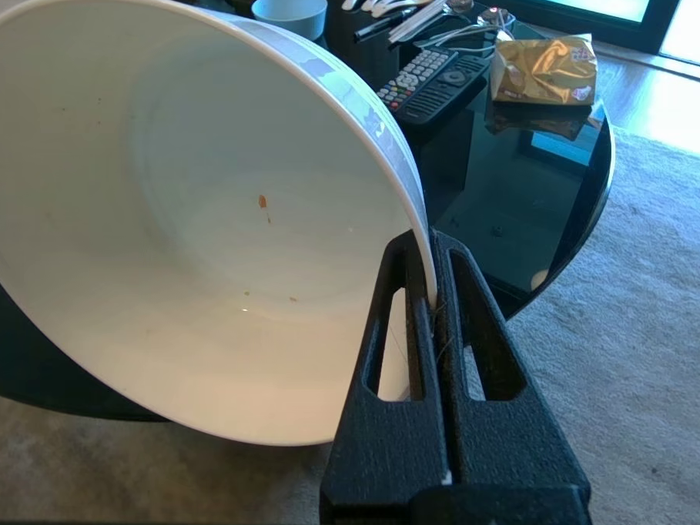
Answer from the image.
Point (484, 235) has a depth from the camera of 20.2 inches.
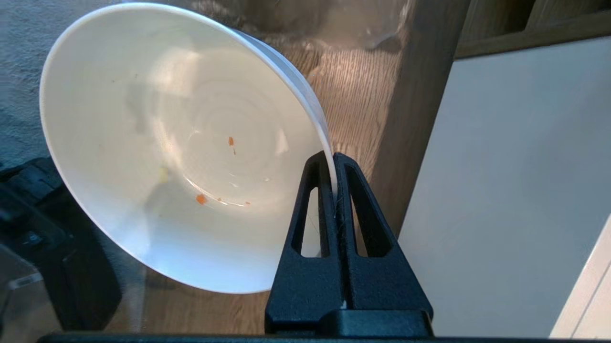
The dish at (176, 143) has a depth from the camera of 7.4 inches.
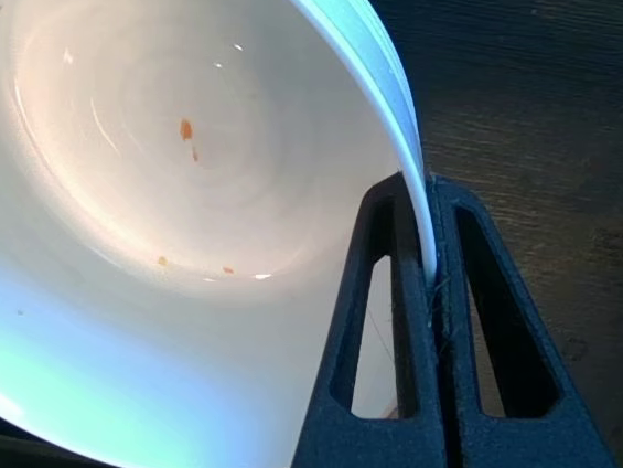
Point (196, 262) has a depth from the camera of 7.1 inches.
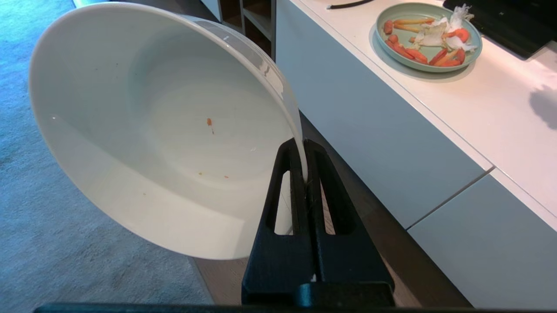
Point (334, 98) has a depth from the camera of 26.3 inches.
